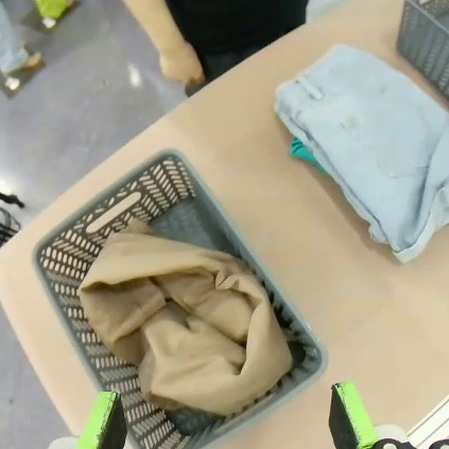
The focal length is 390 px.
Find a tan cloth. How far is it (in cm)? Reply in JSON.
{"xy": [179, 310], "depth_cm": 48.5}
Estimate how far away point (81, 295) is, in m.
0.42
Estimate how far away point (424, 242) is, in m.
0.44
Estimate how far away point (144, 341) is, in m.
0.47
